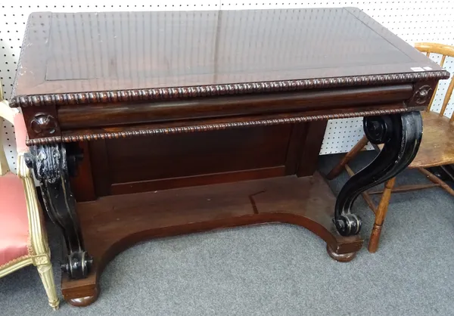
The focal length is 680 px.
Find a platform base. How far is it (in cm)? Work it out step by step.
Location: (202, 216)
Edges: (84, 237), (334, 200)
Span in pixels = √((334 − 84)² + (237 − 200)²) = 253 px
Physical span ≈ 90.3 cm
Distance from the camera = focal length × physical span / span in pixels = 680 × 90.3 / 253 = 242.7 cm
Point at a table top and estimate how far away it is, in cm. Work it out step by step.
Location: (208, 53)
Edges: (20, 59), (444, 71)
Span in pixels = √((444 − 20)² + (71 − 59)²) = 424 px
Physical span ≈ 117.7 cm
Distance from the camera = focal length × physical span / span in pixels = 680 × 117.7 / 424 = 188.8 cm
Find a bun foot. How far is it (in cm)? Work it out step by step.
Location: (82, 299)
Edges: (67, 302), (97, 297)
Span in pixels = √((97 − 67)² + (302 − 297)²) = 30 px
Physical span ≈ 9.5 cm
Distance from the camera = focal length × physical span / span in pixels = 680 × 9.5 / 30 = 215.3 cm
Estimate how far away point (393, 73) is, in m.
1.864
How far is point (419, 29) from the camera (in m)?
2.500
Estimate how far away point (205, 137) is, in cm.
244.0
